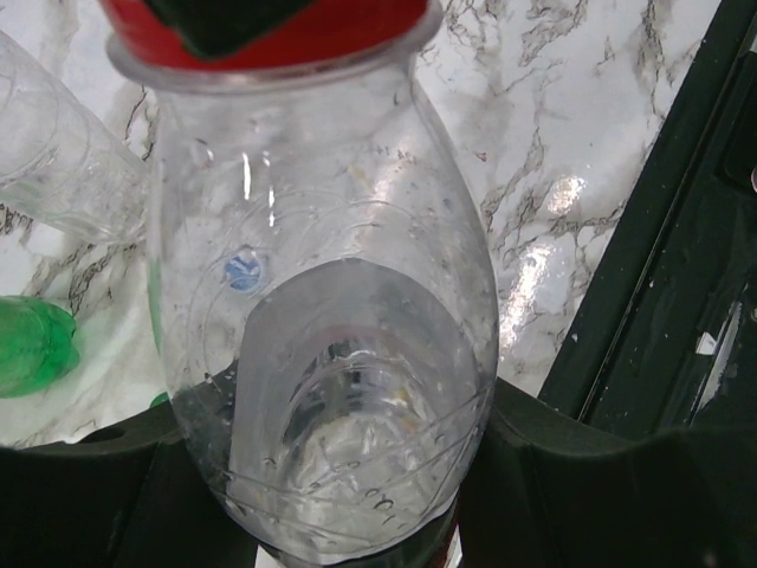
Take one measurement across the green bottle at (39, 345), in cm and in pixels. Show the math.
True size ~ 5.4 cm
Opposite edges: (39, 299), (39, 389)
Size in the image = 389 - 299 = 90 px
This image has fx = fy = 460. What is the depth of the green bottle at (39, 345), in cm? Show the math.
Depth = focal length * true size / size in the image = 460 * 5.4 / 90 = 27.6 cm
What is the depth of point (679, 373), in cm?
31.6
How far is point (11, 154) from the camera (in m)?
0.19
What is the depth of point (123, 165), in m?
0.26
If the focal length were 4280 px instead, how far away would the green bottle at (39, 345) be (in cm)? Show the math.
Depth = focal length * true size / size in the image = 4280 * 5.4 / 90 = 256.8 cm
